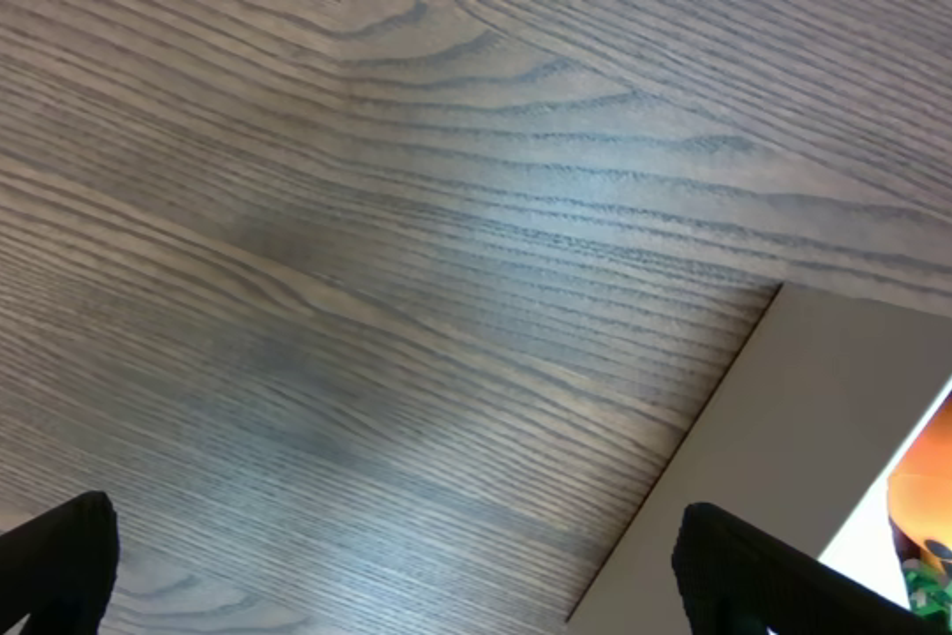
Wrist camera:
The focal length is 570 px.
My fingers vs the orange toy: how far apart, left to right? Measure in cm. Use a full sentence. Answer: Measured left/right from the fingertips, the orange toy sits 19.3 cm right.
Does the TCP fall short of the orange toy after 20 cm along its heading? Answer: No
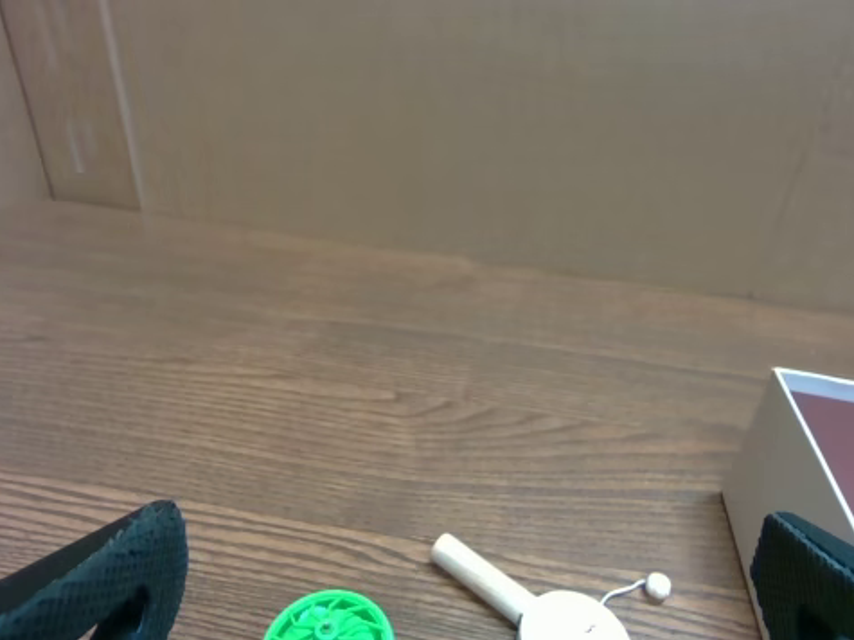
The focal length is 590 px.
My fingers vs the green disc: how far apart, left to right? Measure in cm. Use a full sentence. Answer: Measured left/right from the fingertips, the green disc sits 5.6 cm left.
Does the TCP fall short of the green disc after 3.8 cm along its heading? Answer: Yes
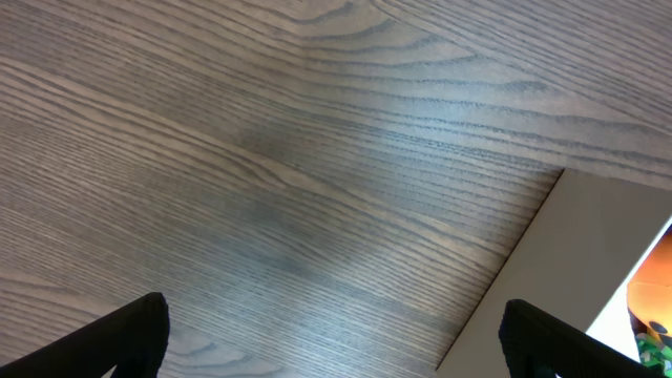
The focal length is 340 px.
My fingers vs the orange toy: how far apart, left to right? Measure in cm. Use a full sentence. Answer: Measured left/right from the fingertips, the orange toy sits 19.4 cm right.
Does the TCP fall short of the orange toy after 4 cm along its heading? Answer: Yes
